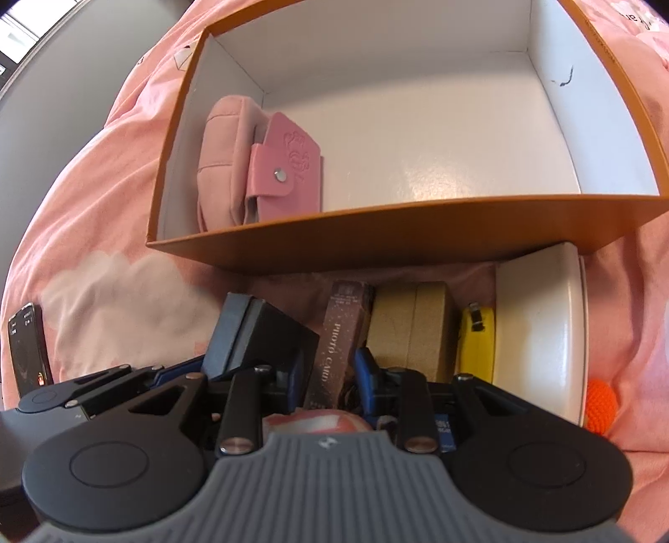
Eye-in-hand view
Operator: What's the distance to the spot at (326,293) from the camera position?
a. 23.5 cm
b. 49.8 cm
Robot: a
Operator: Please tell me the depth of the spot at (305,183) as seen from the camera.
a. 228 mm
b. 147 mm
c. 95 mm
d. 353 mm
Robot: a
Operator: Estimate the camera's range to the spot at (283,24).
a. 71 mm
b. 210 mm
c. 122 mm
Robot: b
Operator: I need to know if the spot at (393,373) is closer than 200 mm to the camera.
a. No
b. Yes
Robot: b
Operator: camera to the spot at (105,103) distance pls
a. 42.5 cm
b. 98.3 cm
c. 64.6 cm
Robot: b
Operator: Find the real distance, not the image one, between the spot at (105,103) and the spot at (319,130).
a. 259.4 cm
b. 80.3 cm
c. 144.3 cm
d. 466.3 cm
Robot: c
